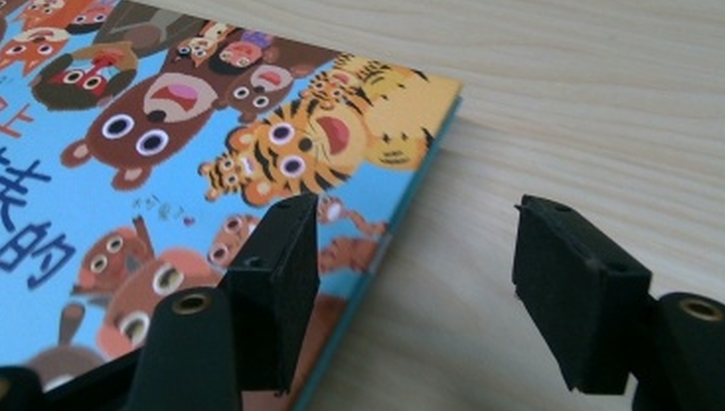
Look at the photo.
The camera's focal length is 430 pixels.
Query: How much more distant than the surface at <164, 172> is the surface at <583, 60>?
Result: 43 mm, approximately.
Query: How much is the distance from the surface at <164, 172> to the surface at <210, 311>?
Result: They're about 94 mm apart.
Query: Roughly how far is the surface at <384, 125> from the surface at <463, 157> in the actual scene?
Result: Around 42 mm, point to point.
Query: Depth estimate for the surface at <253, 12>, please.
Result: Estimated at 240 mm.
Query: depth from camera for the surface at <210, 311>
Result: Estimated at 63 mm.
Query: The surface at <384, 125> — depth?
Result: About 143 mm.
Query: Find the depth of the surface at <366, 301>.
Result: I'd estimate 144 mm.
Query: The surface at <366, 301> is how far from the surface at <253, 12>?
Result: My estimate is 181 mm.
